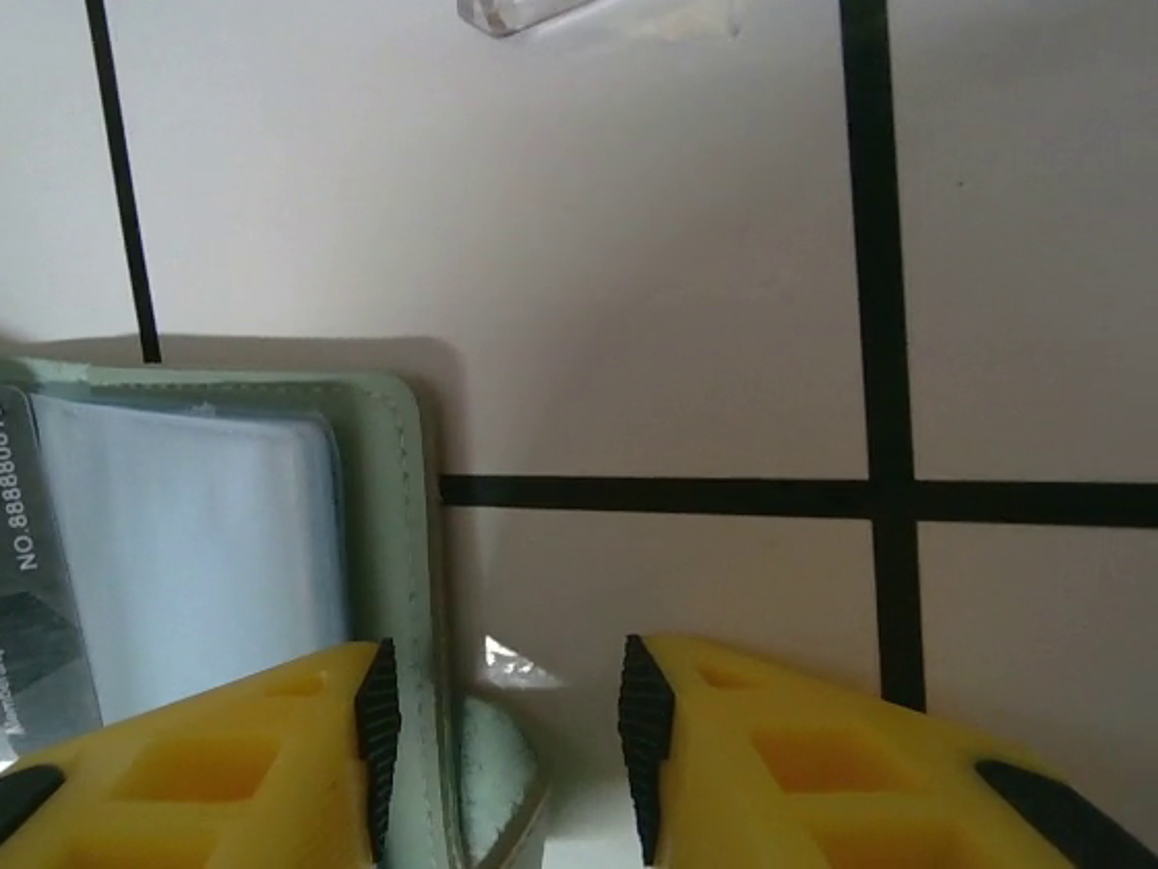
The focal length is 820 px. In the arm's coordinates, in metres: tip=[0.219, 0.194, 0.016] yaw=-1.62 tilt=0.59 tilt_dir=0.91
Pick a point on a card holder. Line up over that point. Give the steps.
Card holder: pixel (470, 785)
Spot straight below the gripper: (538, 659)
Gap right in the image ≈ -0.010 m
Gap up in the image ≈ -0.020 m
Image right, in the arm's axes = (cos(yaw), sin(yaw)) = (cos(-1.62), sin(-1.62)) = (-0.049, -0.999)
Image up, in the arm's axes = (-sin(yaw), cos(yaw)) = (0.999, -0.049)
Move = gap right × image right + gap up × image up = -0.010 × (-0.049, -0.999) + (-0.020) × (0.999, -0.049) = (-0.019, 0.011) m
Target = tip + move = (0.219, 0.194) + (-0.019, 0.011) = (0.200, 0.205) m
Distance to move = √((-0.019)² + 0.011²) = 0.022 m
Lined up before the move (within 0.02 m)? 0.022 ≥ 0.02, so no
